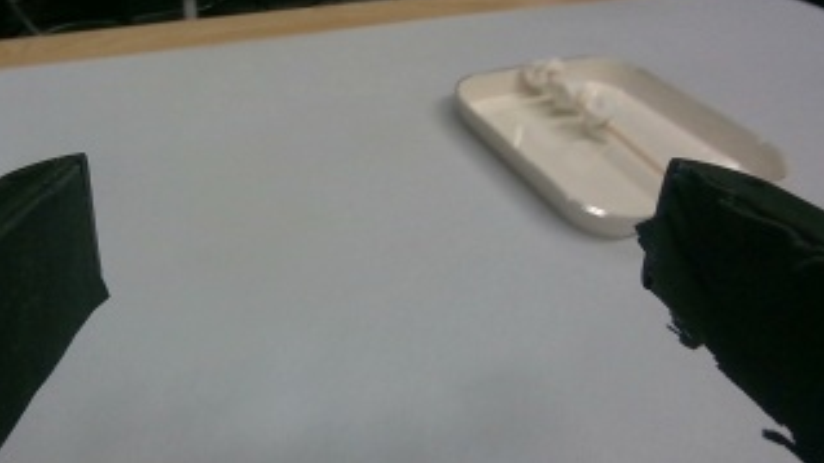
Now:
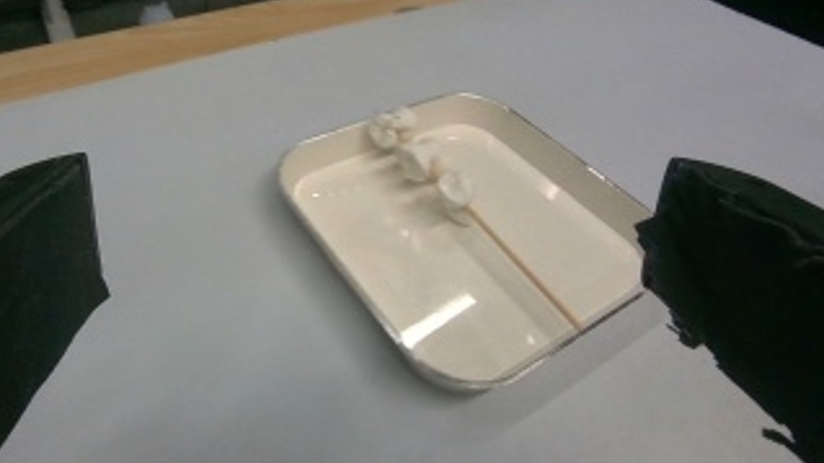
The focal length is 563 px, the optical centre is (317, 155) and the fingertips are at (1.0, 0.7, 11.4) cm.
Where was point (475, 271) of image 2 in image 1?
[612, 172]
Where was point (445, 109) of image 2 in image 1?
[584, 68]
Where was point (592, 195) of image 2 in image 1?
[711, 132]
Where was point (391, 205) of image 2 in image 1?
[542, 126]
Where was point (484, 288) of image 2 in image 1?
[621, 183]
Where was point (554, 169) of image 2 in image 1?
[677, 114]
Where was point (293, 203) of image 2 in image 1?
[471, 108]
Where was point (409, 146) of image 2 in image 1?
[559, 81]
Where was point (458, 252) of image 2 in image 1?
[597, 159]
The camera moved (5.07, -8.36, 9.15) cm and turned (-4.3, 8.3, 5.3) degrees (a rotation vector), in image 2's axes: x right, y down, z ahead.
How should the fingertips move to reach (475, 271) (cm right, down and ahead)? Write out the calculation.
In image 1: (612, 172)
Lens distortion: small
Corrected for the turn = (612, 172) rotated by (4.3, -8.3, -5.3) degrees = (514, 108)
Parallax in y = 108 - 271 = -163 px
Pixels from centre = 108 - 155 = -47 px
Depth = (focal length × move down - pixels from centre × move ahead) / parallax = (563 × (-8.36) - (-47) × 9.15) / (-163) = (-4706.68 - (-430.05)) / (-163) = -4276.63 / (-163) = 26.2 cm
Right of the camera = (x - centre x) × depth / focal length = (475 - 317) × 26.2 / 563 = 7.4 cm
Down from the camera = (y - centre y) × depth / focal length = (271 - 155) × 26.2 / 563 = 5.4 cm
From the fingertips = (right, down, depth) - fingertips = (7.4, 5.4, 26.2) - (1.0, 0.7, 11.4) = (6.4, 4.7, 14.8) cm
Between the fingers? no
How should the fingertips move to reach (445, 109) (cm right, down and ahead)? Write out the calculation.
In image 1: (584, 68)
Lens distortion: small
Corrected for the turn = (584, 68) rotated by (4.3, -8.3, -5.3) degrees = (483, 10)
Parallax in y = 10 - 109 = -99 px
Pixels from centre = 10 - 155 = -145 px
Depth = (focal length × move down - pixels from centre × move ahead) / parallax = (563 × (-8.36) - (-145) × 9.15) / (-99) = (-4706.68 - (-1326.75)) / (-99) = -3379.93 / (-99) = 34.1 cm
Right of the camera = (x - centre x) × depth / focal length = (445 - 317) × 34.1 / 563 = 7.8 cm
Down from the camera = (y - centre y) × depth / focal length = (109 - 155) × 34.1 / 563 = -2.8 cm
From the fingertips = (right, down, depth) - fingertips = (7.8, -2.8, 34.1) - (1.0, 0.7, 11.4) = (6.8, -3.5, 22.7) cm
Between the fingers? no
